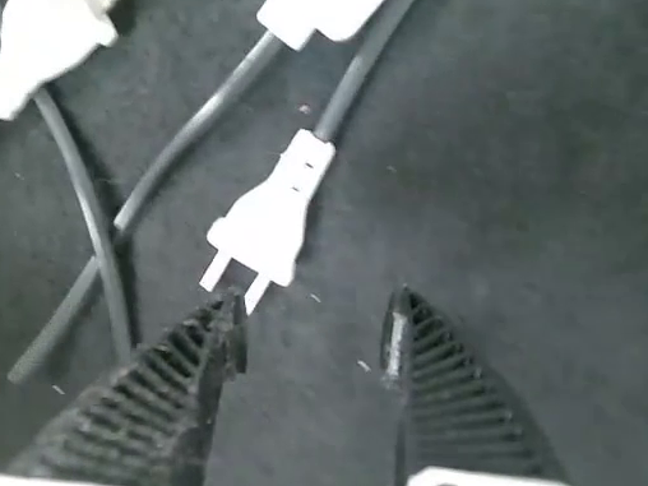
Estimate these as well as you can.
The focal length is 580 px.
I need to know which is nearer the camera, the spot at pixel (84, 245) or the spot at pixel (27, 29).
the spot at pixel (27, 29)
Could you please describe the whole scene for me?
A white plug with two flat prongs lies on a dark surface, attached to a grey cord. Other grey cords and white connector pieces, partly cut off by the frame, are at the top and left. Two black, ridged gripper fingers reach in from the bottom of the picture.
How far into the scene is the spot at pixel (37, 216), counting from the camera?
17 cm
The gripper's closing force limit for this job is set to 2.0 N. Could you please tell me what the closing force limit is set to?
It is 2.0 N.
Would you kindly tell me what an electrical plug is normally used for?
It is used to connect an electrical device or cord to a power outlet.
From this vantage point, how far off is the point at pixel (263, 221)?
16 cm
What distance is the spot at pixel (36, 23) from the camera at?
13 cm
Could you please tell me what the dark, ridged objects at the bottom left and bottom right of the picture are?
They are the fingers of the gripper.
